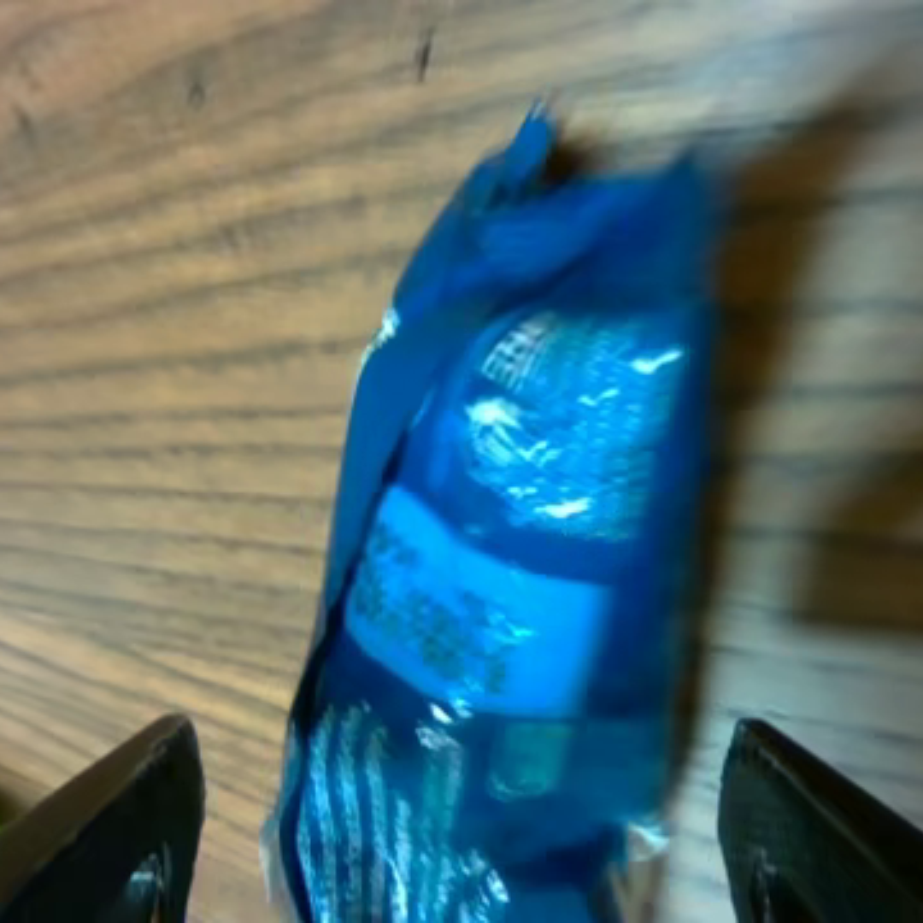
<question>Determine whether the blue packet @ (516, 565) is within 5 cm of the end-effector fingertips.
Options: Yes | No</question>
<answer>Yes</answer>
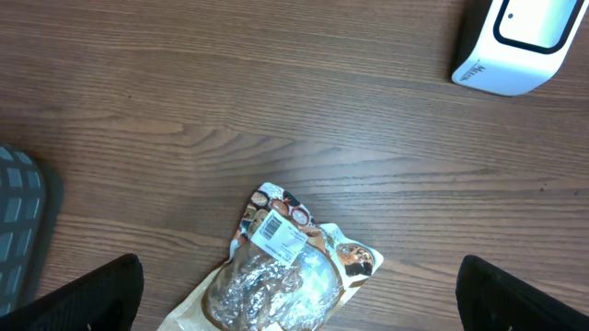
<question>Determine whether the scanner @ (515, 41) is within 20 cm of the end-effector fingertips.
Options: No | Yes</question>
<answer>No</answer>
